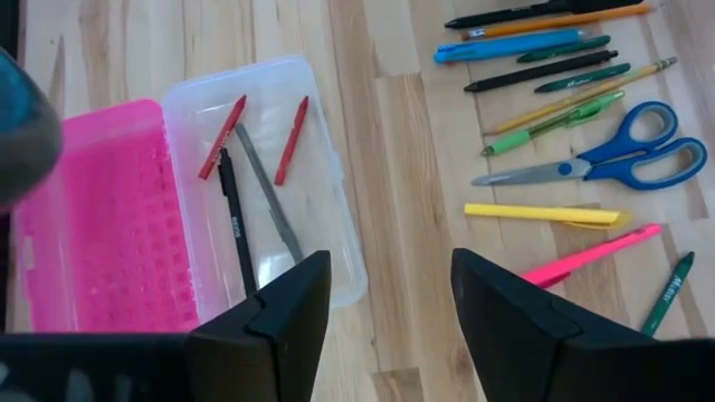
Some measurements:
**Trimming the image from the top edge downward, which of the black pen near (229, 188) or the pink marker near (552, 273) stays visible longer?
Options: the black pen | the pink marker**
the pink marker

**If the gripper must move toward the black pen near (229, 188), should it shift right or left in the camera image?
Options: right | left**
left

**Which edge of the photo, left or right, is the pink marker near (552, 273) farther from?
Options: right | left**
left

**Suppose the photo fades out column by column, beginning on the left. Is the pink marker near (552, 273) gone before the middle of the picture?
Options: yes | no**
no

